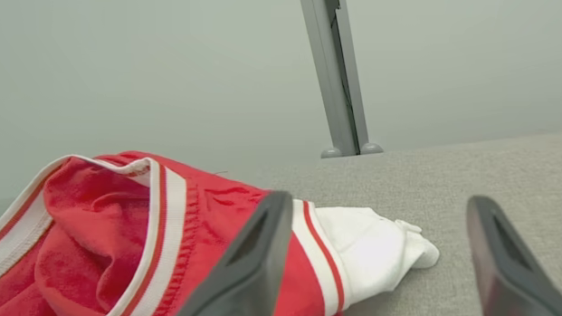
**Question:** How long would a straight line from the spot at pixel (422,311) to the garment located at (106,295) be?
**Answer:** Approximately 0.160m.

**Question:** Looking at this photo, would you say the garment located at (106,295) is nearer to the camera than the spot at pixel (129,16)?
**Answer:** yes

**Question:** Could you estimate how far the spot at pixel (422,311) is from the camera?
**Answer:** Roughly 0.237m from the viewpoint.

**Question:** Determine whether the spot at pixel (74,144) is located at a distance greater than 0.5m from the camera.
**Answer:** yes

